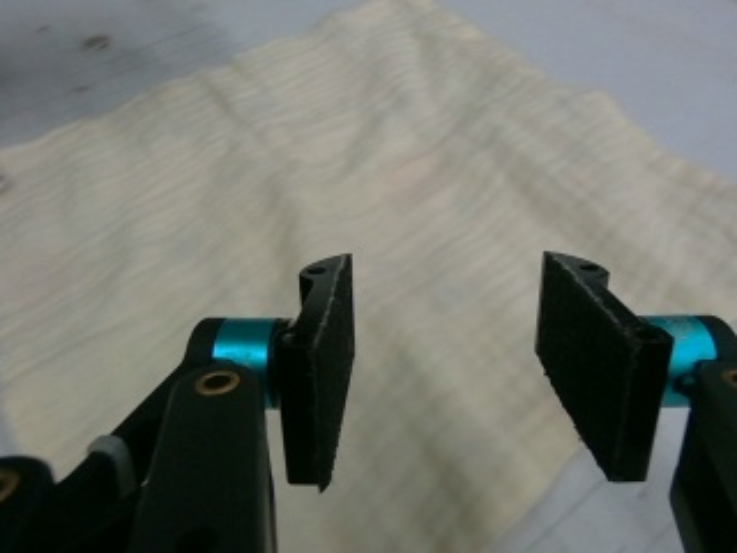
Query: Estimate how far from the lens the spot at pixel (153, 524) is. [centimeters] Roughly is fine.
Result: 5 centimeters
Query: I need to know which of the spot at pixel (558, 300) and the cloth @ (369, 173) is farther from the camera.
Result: The cloth @ (369, 173)
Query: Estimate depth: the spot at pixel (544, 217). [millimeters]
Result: 210 millimeters
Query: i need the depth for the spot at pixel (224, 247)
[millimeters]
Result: 219 millimeters
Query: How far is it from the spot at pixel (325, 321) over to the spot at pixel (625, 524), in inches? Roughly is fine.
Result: 5 inches
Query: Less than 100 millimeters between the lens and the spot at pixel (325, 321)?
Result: Yes
